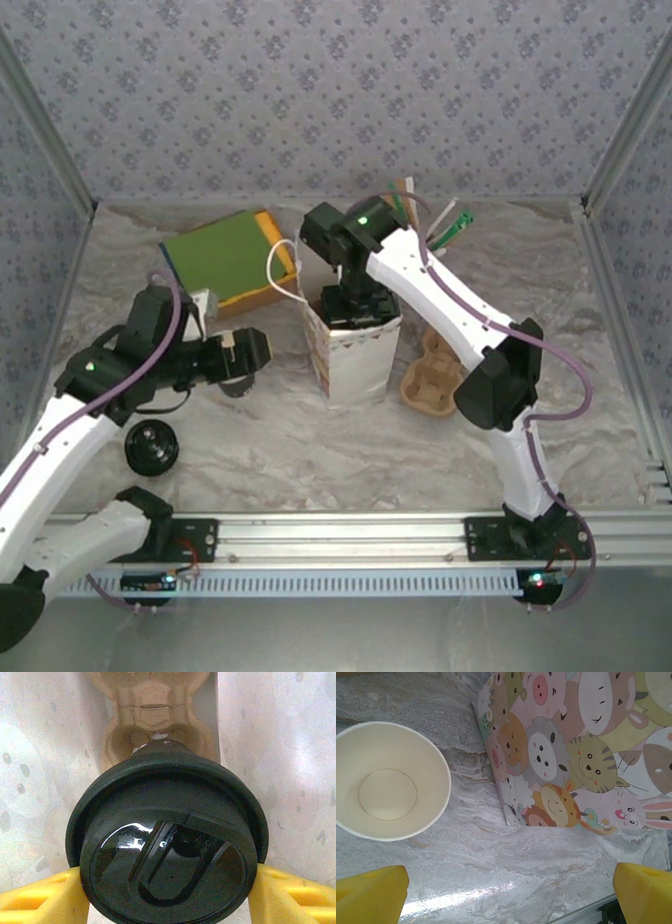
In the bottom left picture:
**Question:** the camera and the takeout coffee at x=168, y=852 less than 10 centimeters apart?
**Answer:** Yes.

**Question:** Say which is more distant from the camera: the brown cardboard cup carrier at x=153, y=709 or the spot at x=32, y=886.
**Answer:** The brown cardboard cup carrier at x=153, y=709.

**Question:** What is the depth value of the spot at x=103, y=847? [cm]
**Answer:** 8 centimeters.

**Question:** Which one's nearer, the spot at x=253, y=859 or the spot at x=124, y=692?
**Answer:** The spot at x=253, y=859.

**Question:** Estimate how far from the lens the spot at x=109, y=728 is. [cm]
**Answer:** 19 centimeters.

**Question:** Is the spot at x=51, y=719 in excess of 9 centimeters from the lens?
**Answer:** Yes.

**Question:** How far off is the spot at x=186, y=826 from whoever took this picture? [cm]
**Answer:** 7 centimeters.

